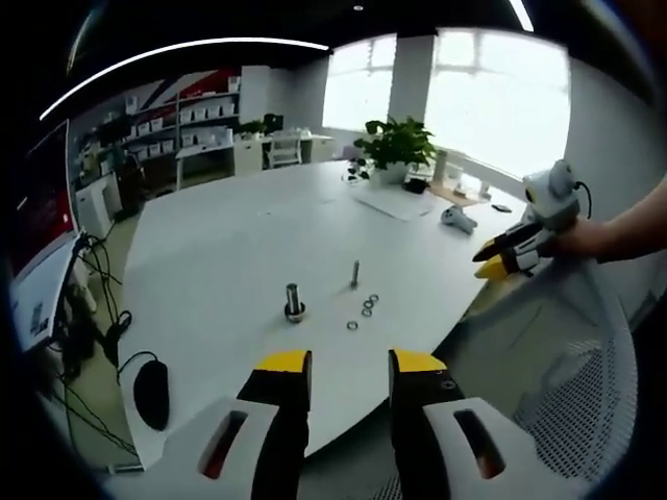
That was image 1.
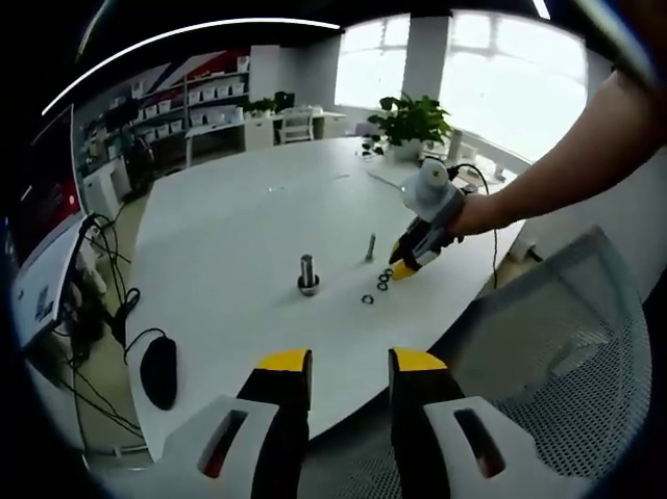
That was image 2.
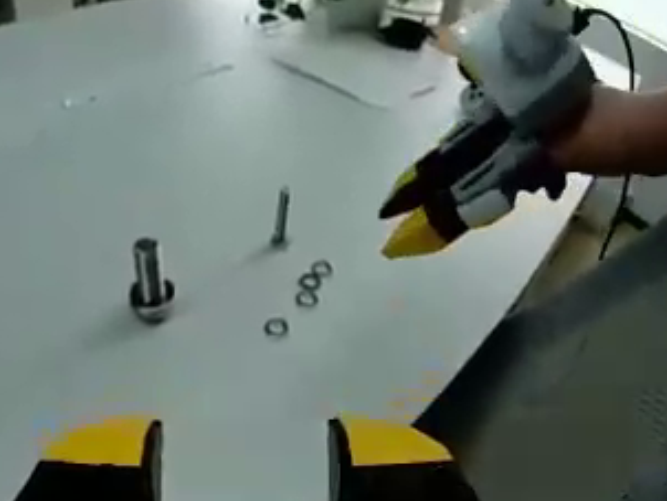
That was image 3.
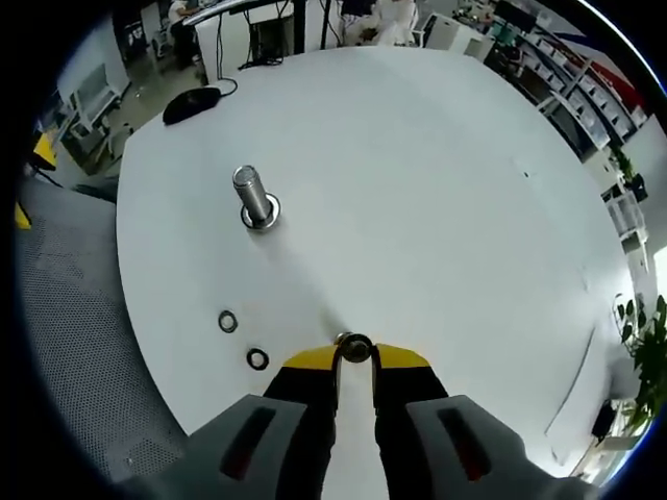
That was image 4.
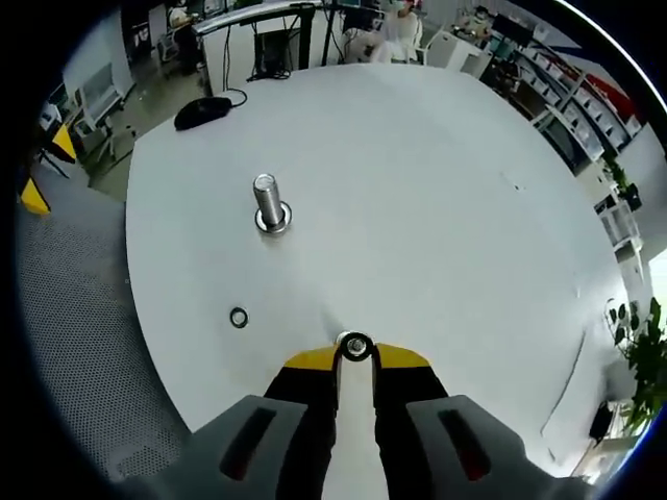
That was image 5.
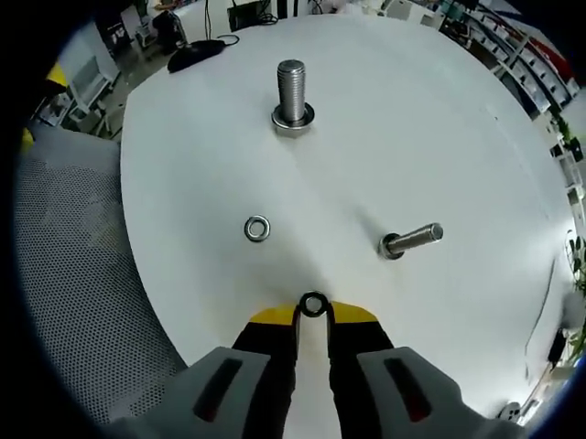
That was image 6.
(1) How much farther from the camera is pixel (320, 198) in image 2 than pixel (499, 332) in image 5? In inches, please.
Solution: 16.3
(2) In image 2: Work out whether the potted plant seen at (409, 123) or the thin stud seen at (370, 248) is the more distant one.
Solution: potted plant
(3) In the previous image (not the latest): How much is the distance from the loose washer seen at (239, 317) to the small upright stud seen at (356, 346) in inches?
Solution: 4.7
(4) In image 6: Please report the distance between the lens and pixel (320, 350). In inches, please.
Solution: 4.7
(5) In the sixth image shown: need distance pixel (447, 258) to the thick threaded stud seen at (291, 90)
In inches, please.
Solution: 7.6
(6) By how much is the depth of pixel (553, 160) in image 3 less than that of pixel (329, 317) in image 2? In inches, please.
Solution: 2.6
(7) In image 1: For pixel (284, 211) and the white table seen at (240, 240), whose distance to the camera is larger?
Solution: pixel (284, 211)
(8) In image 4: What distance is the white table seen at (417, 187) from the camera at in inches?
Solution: 8.9
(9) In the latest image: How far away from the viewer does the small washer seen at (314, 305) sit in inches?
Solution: 5.0
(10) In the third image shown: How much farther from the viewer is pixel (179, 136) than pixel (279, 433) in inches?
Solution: 9.9
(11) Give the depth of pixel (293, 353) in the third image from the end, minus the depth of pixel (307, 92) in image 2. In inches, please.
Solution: -167.6
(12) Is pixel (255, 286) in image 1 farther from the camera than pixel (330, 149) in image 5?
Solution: yes
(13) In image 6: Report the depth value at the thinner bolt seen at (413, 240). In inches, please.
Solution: 3.9
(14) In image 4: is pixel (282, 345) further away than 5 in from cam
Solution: yes
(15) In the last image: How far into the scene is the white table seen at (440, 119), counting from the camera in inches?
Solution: 7.4
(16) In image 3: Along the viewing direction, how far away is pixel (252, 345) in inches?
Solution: 13.6
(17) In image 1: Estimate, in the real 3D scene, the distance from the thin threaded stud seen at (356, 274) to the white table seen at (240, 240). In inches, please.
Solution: 13.0
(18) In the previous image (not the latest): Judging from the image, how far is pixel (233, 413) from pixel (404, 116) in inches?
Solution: 17.7
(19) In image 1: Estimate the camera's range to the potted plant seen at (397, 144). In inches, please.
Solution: 37.7
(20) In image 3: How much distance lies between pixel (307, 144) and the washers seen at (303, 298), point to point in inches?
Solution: 10.3
